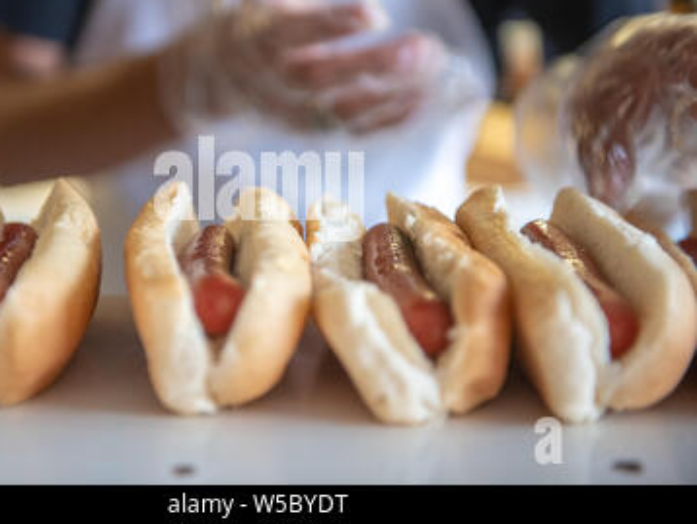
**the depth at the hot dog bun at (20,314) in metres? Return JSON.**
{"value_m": 0.545}

